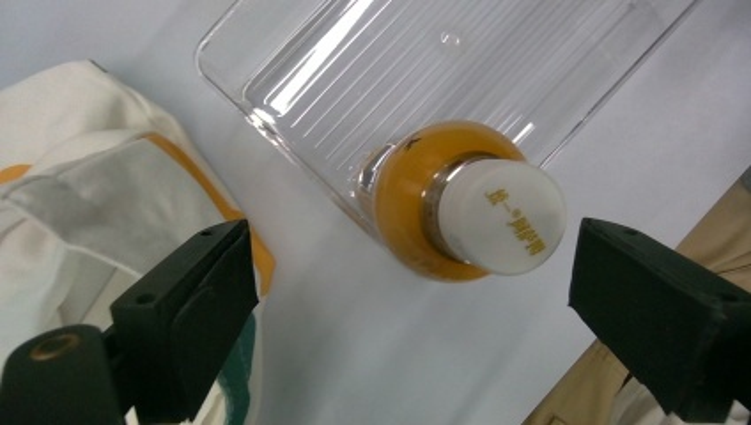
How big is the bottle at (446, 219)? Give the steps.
Real size ≈ 5.6 cm
Opposite edges: (405, 262), (517, 149)
Size in pixels = √((517 − 405)² + (262 − 149)²) = 159 px
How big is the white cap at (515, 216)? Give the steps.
Real size ≈ 3.2 cm
Opposite edges: (438, 216), (564, 216)
Size in pixels = 564 − 438 = 126 px
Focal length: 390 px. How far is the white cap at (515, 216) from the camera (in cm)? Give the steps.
Distance = focal length × real size / size in pixels = 390 × 3.2 / 126 = 9.9 cm
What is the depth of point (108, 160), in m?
0.151
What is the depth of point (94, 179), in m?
0.141
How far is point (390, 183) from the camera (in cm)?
13.5
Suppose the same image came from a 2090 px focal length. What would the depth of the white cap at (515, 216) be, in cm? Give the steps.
Distance = focal length × real size / size in pixels = 2090 × 3.2 / 126 = 53.1 cm
